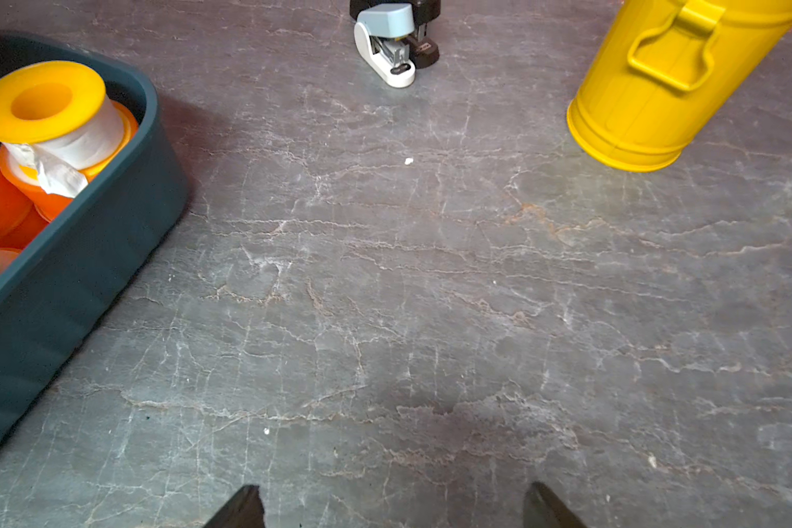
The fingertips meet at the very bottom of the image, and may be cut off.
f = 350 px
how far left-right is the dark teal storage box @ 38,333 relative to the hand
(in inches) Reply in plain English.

The TCP must translate sideways to align with the dark teal storage box @ 38,333, by 6.7 inches to the left.

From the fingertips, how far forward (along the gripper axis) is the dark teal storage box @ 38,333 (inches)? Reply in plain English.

Moving straight along its axis, the tool tip reaches the level of the dark teal storage box @ 38,333 after 3.3 inches.

